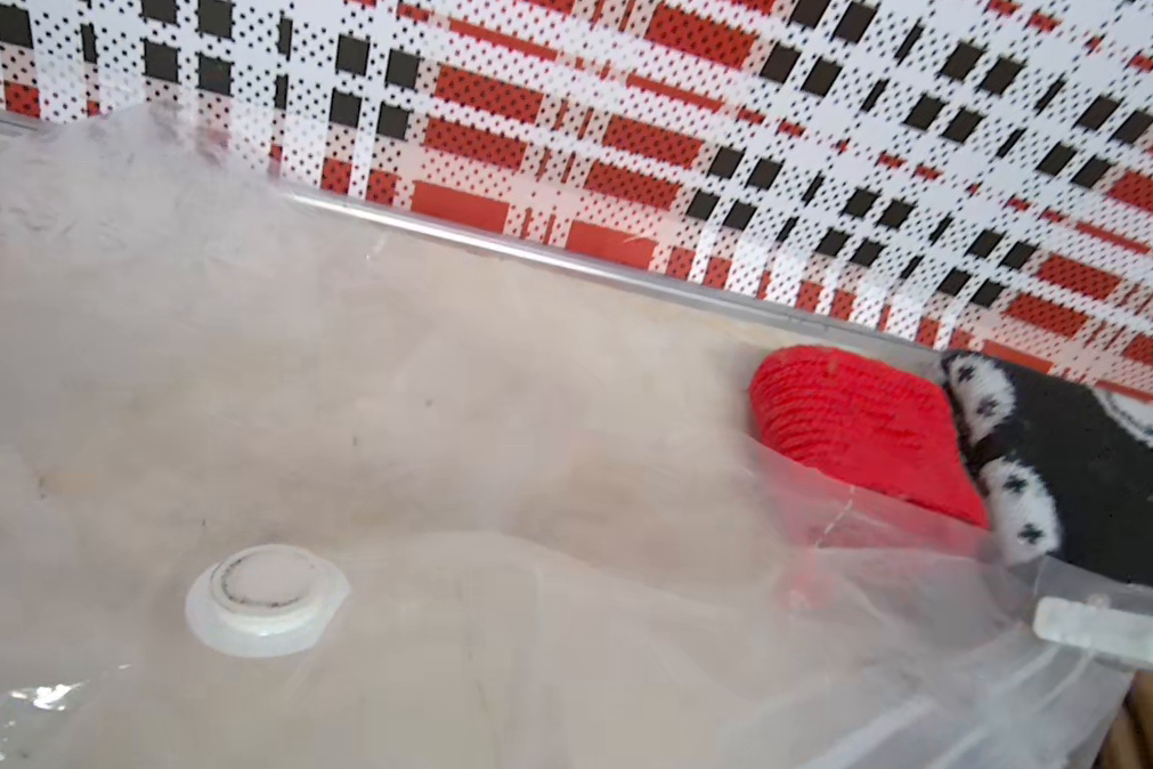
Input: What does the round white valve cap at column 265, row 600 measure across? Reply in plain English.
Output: Edge to edge, the round white valve cap at column 265, row 600 spans 6.0cm.
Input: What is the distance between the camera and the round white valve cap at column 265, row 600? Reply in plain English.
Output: Measured from the camera, the round white valve cap at column 265, row 600 is 30.4cm away.
